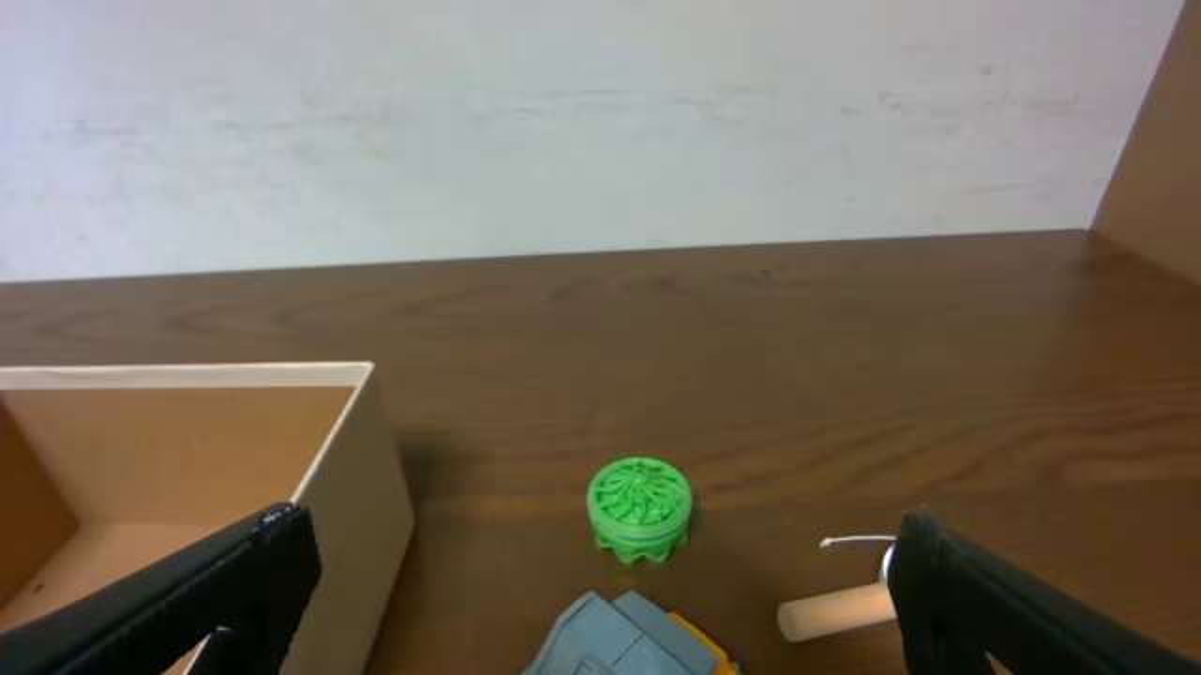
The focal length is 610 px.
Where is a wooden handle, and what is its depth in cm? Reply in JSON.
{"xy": [845, 610], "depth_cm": 25.2}
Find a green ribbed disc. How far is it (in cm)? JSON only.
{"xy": [640, 494], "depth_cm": 29.8}
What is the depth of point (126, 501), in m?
0.313
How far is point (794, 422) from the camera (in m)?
0.380
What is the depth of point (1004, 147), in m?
0.584
